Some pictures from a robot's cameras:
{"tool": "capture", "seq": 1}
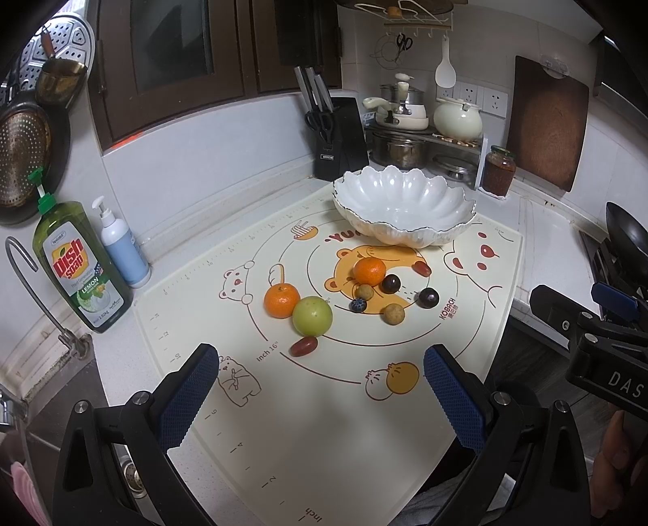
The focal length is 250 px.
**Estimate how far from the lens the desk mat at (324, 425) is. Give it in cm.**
About 22.2 centimetres.

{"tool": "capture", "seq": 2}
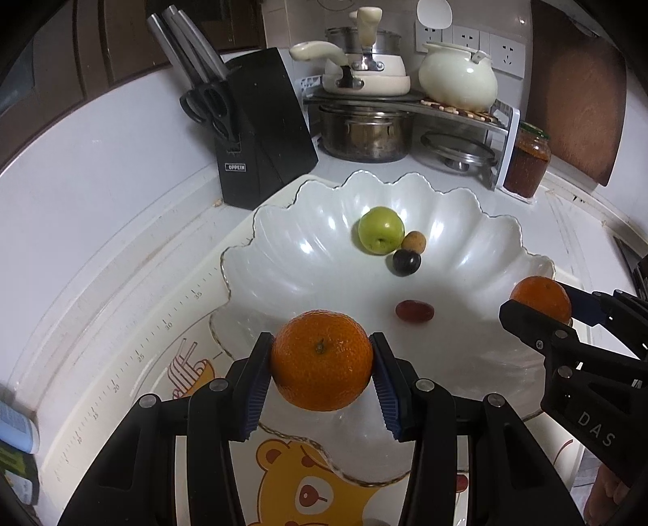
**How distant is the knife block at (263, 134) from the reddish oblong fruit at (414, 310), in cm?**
About 27.9 centimetres.

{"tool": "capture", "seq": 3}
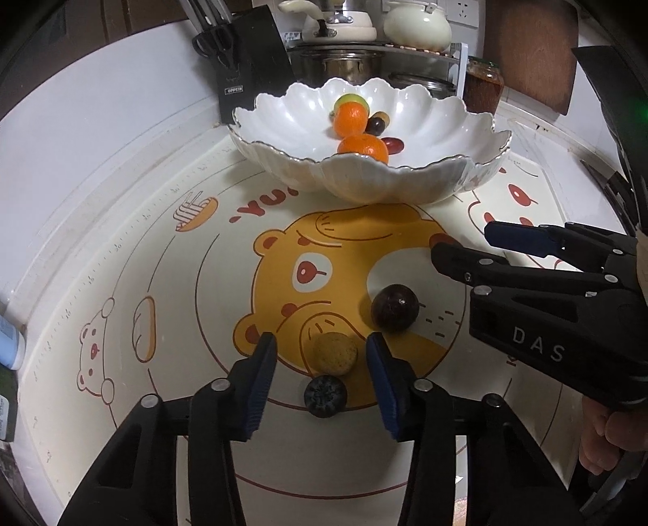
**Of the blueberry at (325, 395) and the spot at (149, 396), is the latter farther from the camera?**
No.

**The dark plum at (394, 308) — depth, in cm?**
About 12.5 centimetres.

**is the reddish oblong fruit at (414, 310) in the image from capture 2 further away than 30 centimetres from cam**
No.

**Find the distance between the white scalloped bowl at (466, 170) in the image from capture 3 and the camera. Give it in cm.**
About 12.6 centimetres.

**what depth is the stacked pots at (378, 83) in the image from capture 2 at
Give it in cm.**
About 33.2 centimetres.

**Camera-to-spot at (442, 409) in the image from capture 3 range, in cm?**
About 6.1 centimetres.

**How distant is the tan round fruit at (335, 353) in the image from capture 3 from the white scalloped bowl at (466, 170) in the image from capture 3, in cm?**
About 13.3 centimetres.

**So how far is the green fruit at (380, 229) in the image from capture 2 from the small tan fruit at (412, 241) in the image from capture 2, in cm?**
About 3.8 centimetres.

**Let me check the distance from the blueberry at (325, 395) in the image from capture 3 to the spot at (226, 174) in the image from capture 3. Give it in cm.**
About 25.6 centimetres.

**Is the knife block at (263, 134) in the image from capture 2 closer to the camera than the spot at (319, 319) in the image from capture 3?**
No.

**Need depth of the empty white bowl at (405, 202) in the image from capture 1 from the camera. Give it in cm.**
About 53.3 centimetres.

